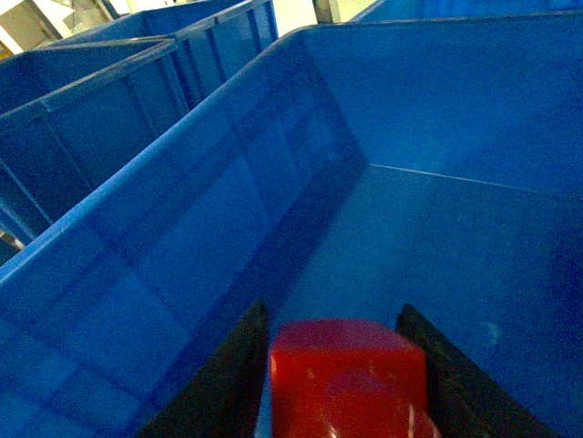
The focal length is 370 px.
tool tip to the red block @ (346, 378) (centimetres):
2.8
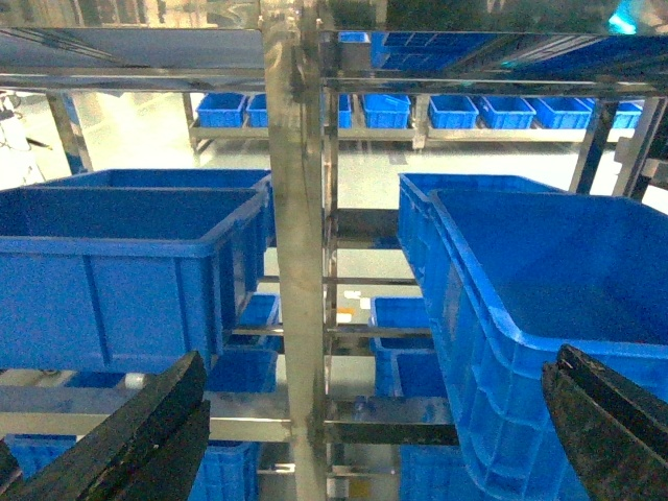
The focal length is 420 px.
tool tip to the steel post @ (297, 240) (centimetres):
24.9
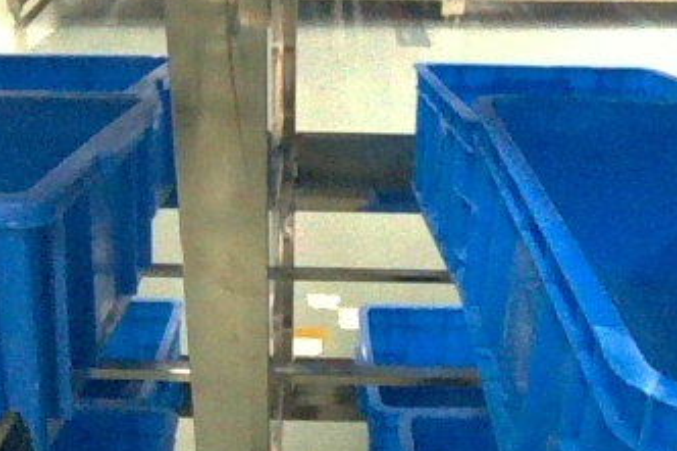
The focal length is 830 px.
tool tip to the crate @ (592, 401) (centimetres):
26.8
